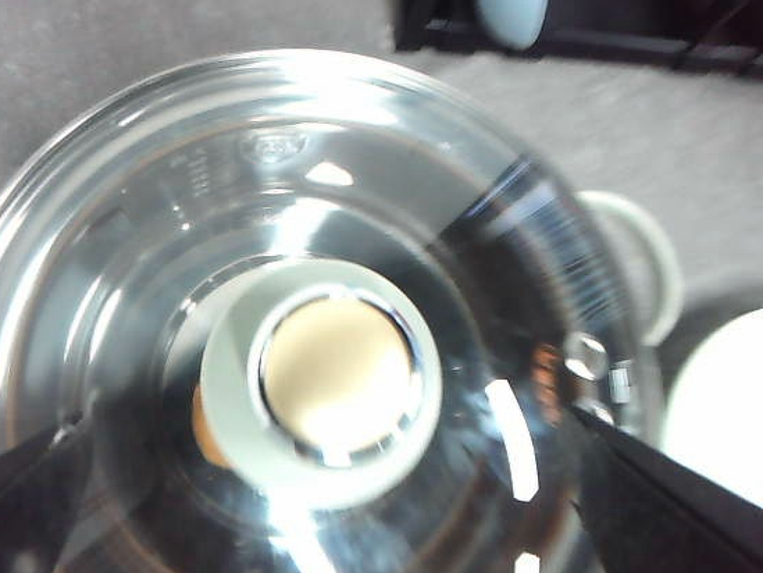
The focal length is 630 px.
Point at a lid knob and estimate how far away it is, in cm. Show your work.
Location: (335, 374)
Edges: (278, 325), (396, 422)
Apparent span = √((396 - 278)² + (422 - 325)²) = 153 px
Physical span ≈ 3.9 cm
Depth = focal length × physical span / apparent span = 630 × 3.9 / 153 = 16.1 cm
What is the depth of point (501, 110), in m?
0.405
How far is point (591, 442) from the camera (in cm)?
10.0
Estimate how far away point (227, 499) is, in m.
0.299
